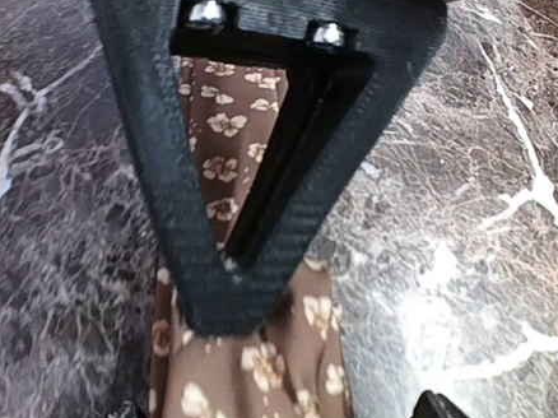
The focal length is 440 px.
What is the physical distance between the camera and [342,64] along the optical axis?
3.12 inches

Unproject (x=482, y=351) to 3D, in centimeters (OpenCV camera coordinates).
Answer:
(6.6, 4.6, 12.6)

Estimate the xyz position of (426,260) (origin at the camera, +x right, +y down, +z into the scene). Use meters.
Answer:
(0.050, 0.018, 0.142)

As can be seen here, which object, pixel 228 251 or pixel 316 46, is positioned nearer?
pixel 316 46

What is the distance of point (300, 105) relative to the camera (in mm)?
92

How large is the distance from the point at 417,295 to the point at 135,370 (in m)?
0.09

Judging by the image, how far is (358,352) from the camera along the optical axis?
0.12 meters

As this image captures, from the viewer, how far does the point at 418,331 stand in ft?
0.42

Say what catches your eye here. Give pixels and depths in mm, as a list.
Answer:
- fabric [259,395]: 85 mm

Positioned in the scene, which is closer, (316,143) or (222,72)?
(316,143)

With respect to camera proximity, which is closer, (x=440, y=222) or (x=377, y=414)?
(x=377, y=414)

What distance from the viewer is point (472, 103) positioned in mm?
187

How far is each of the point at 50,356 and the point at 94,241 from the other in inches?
1.55

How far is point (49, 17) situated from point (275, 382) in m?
0.21

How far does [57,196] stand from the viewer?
138 mm

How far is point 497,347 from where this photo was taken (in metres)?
0.13

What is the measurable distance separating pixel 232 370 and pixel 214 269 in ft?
0.07

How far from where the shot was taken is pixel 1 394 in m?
0.10
